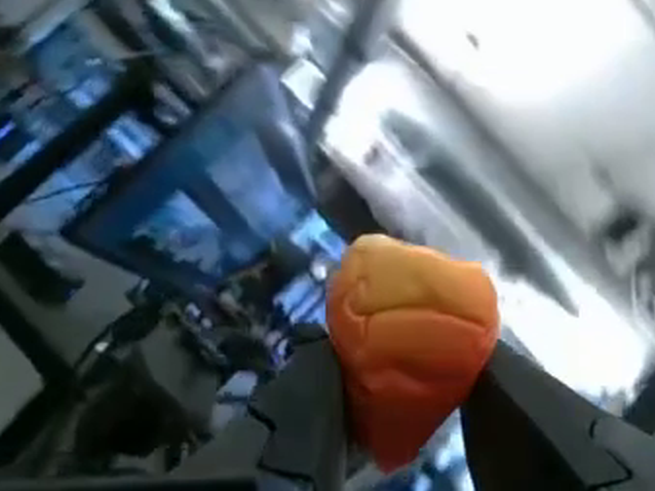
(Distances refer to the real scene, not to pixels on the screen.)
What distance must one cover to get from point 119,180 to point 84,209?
0.216ft

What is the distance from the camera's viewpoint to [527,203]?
4.059 m

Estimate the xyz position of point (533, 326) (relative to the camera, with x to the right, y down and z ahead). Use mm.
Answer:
(1409, 553, 4275)

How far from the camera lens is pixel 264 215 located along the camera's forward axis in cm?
135.3

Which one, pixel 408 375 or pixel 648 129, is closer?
pixel 408 375

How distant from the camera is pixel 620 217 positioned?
12.112ft

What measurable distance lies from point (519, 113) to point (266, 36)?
1.739m

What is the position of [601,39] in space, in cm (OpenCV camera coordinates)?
(122.6, -92.0, 277.2)

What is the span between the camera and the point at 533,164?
397.7 cm

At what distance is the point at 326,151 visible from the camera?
4.257 meters

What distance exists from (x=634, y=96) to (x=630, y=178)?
64.2cm

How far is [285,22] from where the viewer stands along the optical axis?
163.38 inches

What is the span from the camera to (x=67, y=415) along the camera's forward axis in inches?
16.14

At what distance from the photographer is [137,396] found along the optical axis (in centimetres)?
37.5

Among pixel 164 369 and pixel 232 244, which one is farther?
pixel 232 244

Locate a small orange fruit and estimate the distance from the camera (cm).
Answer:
[404, 334], 8.8 cm

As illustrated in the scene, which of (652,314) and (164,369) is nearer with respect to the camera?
(164,369)

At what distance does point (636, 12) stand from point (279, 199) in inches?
78.13
